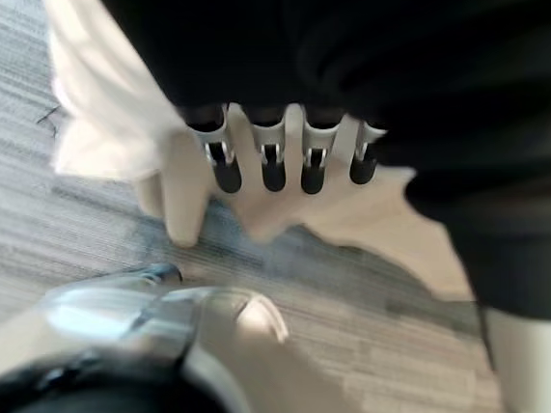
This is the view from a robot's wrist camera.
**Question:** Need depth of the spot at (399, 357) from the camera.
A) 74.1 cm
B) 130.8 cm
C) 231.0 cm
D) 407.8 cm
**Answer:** A

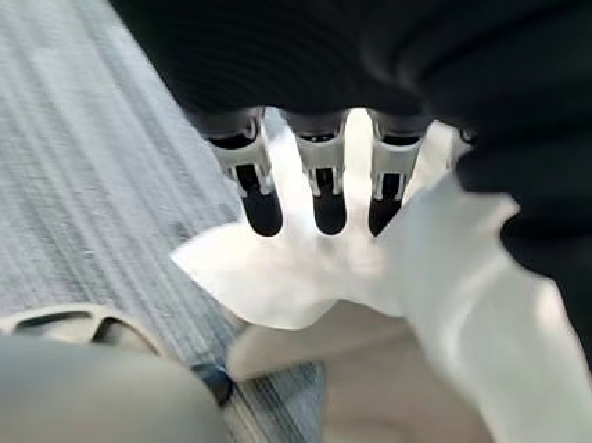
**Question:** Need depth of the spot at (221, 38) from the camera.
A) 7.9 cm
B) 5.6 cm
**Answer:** A

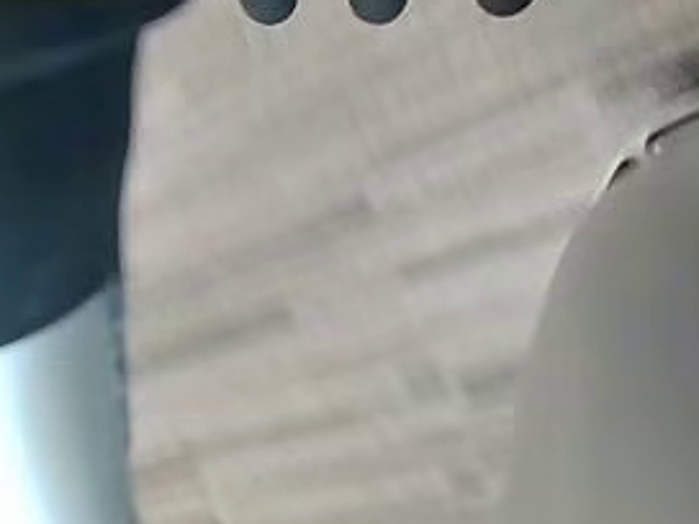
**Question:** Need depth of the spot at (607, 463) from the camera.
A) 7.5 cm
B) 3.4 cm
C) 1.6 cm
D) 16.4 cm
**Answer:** D

